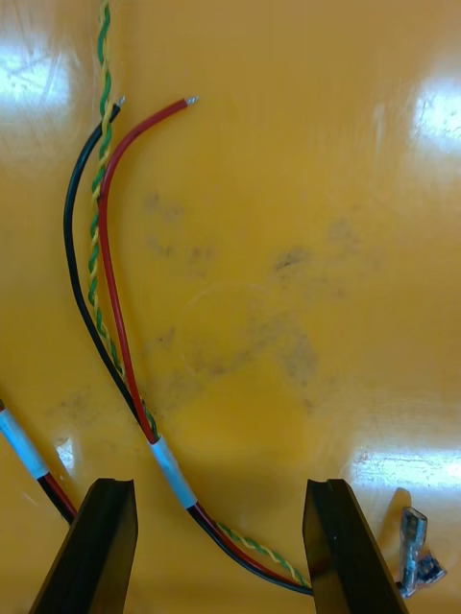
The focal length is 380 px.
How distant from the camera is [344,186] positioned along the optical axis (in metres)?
0.095

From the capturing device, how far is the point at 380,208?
97 millimetres

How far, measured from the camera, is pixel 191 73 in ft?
0.290

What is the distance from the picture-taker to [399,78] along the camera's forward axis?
0.291 feet

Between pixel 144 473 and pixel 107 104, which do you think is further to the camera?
pixel 144 473

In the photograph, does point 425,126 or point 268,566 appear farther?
point 268,566

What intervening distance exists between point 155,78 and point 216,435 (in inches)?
3.80

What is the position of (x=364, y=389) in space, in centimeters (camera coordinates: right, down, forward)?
(4.1, 2.4, 11.0)

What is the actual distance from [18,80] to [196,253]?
0.058 metres

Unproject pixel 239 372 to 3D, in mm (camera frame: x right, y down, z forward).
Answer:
(5, 19, 108)

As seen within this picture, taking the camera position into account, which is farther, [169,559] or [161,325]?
[169,559]

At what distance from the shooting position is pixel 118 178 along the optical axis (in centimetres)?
9.4

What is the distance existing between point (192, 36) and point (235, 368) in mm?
83

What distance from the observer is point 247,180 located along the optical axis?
95 mm

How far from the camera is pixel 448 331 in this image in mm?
105

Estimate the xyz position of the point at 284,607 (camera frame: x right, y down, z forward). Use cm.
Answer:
(2.2, 10.6, 13.2)

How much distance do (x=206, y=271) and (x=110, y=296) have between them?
0.026 meters

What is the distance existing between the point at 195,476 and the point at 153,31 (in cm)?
12.0

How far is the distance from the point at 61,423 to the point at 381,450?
97 mm

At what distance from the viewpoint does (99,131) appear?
0.294 ft

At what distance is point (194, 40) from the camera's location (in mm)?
87
